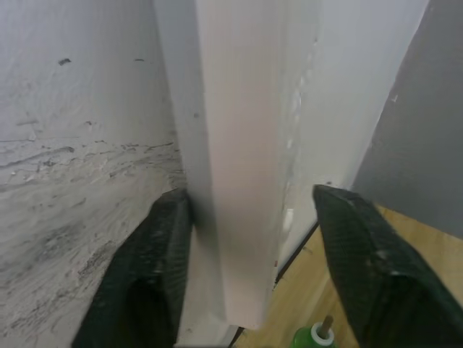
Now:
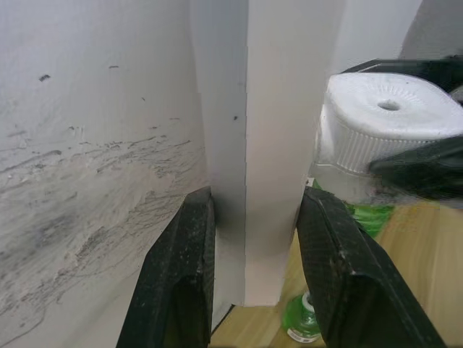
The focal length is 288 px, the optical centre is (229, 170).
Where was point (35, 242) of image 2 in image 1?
[35, 255]
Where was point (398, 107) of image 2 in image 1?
moved
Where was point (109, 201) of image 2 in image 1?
[119, 212]
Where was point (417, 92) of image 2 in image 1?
moved
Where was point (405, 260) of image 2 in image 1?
hidden
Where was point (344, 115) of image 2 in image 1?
moved
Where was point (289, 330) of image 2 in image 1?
out of view
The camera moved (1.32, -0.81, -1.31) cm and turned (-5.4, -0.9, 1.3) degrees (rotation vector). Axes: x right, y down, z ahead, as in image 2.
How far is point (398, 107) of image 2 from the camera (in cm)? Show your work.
In image 1: it moved, so can't triangulate
Depth ≈ 11.4 cm
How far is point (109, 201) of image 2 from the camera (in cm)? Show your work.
In image 1: (119, 212)
Lens distortion: small
Without the rotation = (119, 212) rotated by (5.4, 0.9, -1.3) degrees = (126, 187)
Parallax in x = 126 - 109 = 17 px
Pixels from centre = 126 - 229 = -103 px
Depth = (focal length * move right - pixels from centre * move ahead) / parallax = (288 * 1.32 - (-103) * (-1.31)) / 17 = (380.16 - 134.93) / 17 = 245.23 / 17 = 14.4 cm
